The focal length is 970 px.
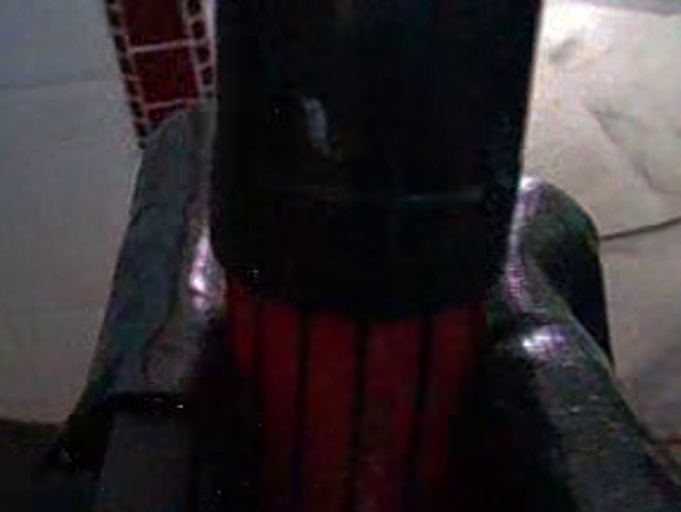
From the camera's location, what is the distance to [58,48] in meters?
0.723

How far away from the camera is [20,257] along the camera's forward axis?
2.802ft

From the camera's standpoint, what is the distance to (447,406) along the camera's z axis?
72 mm

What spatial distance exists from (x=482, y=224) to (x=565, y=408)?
1.5 centimetres

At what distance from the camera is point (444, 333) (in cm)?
6.8

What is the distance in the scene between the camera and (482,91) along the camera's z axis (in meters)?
0.062

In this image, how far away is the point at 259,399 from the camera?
0.235 ft

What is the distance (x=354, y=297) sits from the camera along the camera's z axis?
0.064 m

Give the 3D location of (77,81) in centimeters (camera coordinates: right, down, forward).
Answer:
(-20.5, -13.6, 74.1)

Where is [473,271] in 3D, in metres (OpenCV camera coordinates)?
(0.009, 0.001, 0.067)

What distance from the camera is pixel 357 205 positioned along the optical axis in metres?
0.061

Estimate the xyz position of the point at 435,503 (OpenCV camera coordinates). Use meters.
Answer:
(0.007, 0.020, 0.077)

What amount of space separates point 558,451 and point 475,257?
0.014 meters

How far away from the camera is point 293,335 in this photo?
0.067 m
